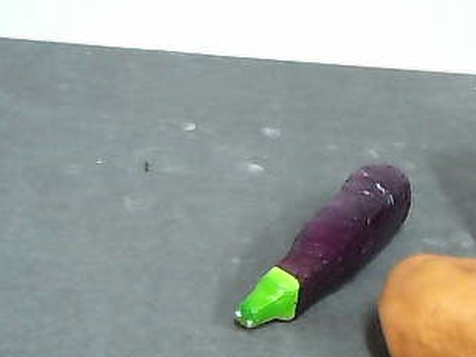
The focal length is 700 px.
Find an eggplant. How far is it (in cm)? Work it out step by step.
Pixel: (357, 224)
Endpoints: (302, 230), (351, 276)
Apparent size = √((351 - 302)² + (276 - 230)²) = 67 px
Real size ≈ 3.7 cm
Distance = focal length · real size / apparent size = 700 · 3.7 / 67 = 38.7 cm
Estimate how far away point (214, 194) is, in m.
0.459
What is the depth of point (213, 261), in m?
0.391
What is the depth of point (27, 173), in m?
0.461
